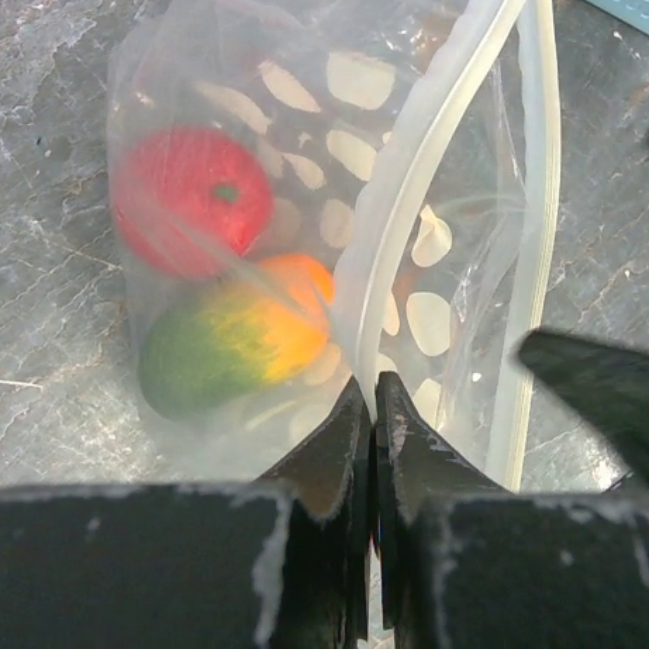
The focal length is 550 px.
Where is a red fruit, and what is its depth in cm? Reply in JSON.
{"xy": [192, 192], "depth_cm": 30.5}
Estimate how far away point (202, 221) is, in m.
0.304
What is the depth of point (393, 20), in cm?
35.5
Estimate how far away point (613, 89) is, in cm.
42.6
